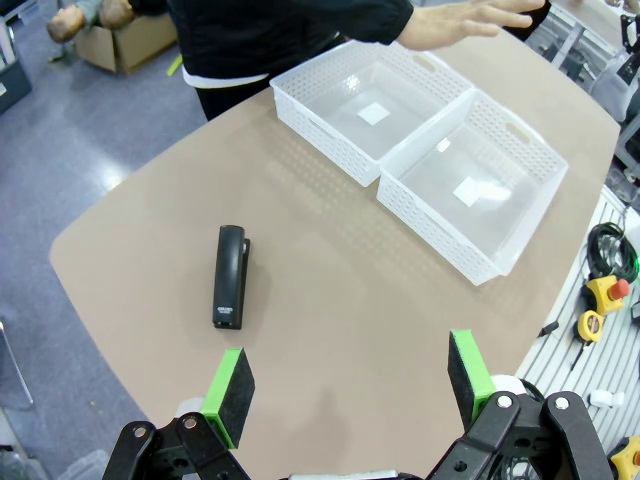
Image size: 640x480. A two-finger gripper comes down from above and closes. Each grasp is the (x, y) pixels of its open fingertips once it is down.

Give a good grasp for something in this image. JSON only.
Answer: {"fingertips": [[210, 279], [251, 282]]}

